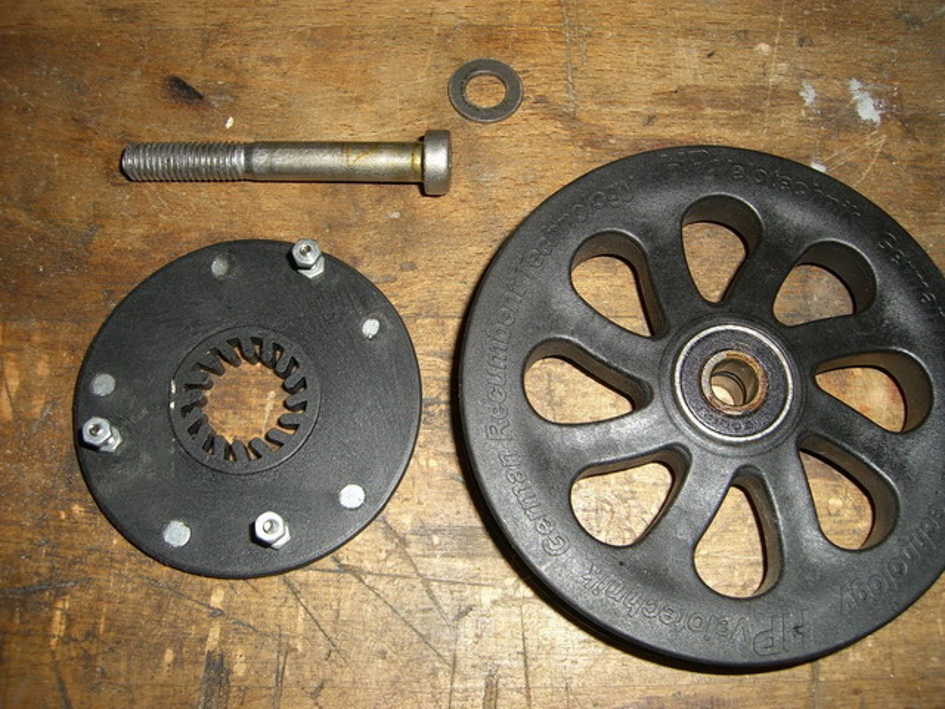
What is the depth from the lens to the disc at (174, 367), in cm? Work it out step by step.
Edge pixels: (71, 412), (422, 412)
Actual size across the line of sight ≈ 6.7 cm
Size in the image = 422 − 71 = 351 px
Focal length ≈ 1040 px
Depth = focal length × actual size ÷ size in the image = 1040 × 6.7 ÷ 351 = 19.9 cm
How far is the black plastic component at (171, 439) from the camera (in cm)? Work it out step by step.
Edge pixels: (72, 408), (421, 408)
Actual size across the line of sight ≈ 6.7 cm
Size in the image = 421 − 72 = 349 px
Depth = focal length × actual size ÷ size in the image = 1040 × 6.7 ÷ 349 = 20.0 cm
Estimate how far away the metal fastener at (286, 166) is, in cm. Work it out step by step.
Edge pixels: (118, 162), (452, 162)
Actual size across the line of sight ≈ 6.7 cm
Size in the image = 452 − 118 = 334 px
Depth = focal length × actual size ÷ size in the image = 1040 × 6.7 ÷ 334 = 20.9 cm
